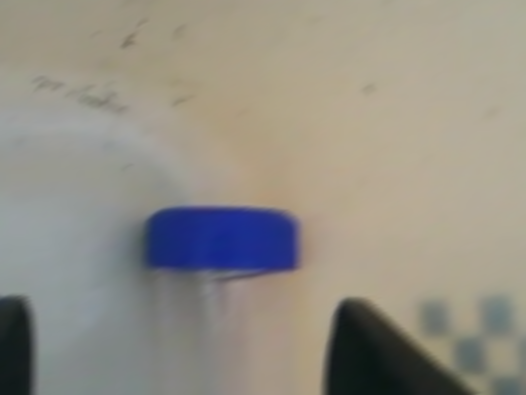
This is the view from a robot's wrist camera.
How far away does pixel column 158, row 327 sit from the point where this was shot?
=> 0.160 m
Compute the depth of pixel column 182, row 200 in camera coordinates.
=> 0.170 m
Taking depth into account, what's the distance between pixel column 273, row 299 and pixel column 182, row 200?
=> 0.032 m
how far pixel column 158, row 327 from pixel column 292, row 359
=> 0.033 m
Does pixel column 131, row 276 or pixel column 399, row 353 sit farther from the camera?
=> pixel column 131, row 276
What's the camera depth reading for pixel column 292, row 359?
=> 0.170 m
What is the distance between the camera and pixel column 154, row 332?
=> 0.159 m
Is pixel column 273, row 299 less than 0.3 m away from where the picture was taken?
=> yes
